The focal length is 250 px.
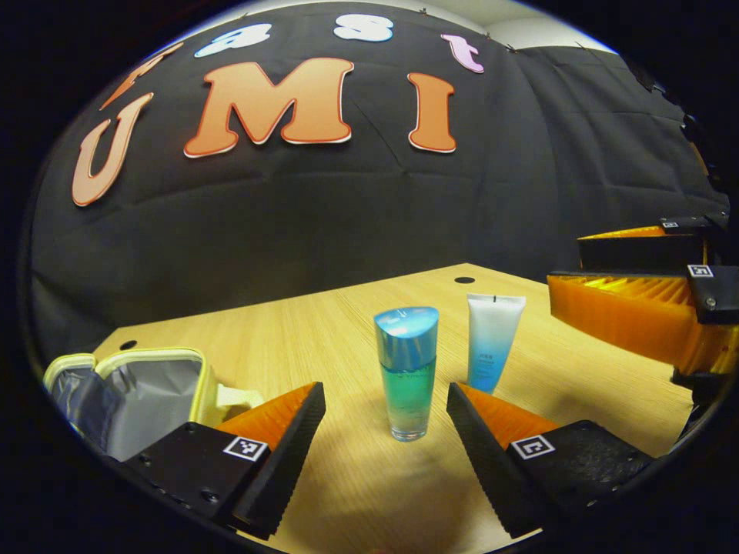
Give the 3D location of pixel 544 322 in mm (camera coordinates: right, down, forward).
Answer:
(313, 91, 355)

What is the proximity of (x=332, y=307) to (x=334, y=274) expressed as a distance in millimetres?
150

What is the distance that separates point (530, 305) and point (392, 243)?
0.41 metres

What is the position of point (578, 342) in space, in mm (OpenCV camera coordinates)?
(329, 116, 272)

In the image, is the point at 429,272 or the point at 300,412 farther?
the point at 429,272

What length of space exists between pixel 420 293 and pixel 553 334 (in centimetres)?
32.2

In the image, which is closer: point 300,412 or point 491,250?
point 300,412

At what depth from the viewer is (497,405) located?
0.322 feet

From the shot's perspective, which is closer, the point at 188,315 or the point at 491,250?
the point at 188,315

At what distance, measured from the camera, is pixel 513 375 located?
246 millimetres

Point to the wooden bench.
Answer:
(586, 385)

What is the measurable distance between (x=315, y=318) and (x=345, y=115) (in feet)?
1.79

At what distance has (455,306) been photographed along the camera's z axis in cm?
47.6

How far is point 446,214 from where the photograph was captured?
72.0cm

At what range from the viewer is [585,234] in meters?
0.49

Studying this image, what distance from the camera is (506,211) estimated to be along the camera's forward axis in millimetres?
693

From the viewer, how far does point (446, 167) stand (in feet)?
2.12

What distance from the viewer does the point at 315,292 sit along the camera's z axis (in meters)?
0.66
